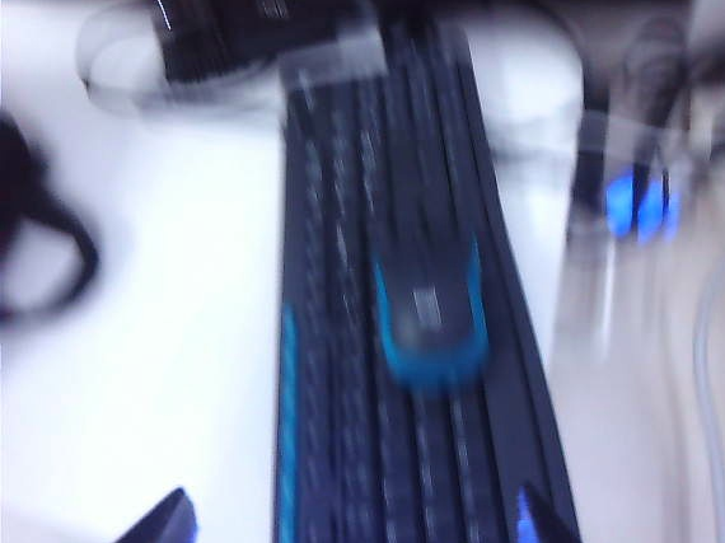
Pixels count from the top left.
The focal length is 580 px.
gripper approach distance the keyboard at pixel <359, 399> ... 17 cm.
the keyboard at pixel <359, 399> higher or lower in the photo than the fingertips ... Higher.
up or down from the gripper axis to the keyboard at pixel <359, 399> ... Down.
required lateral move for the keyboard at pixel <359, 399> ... Left.
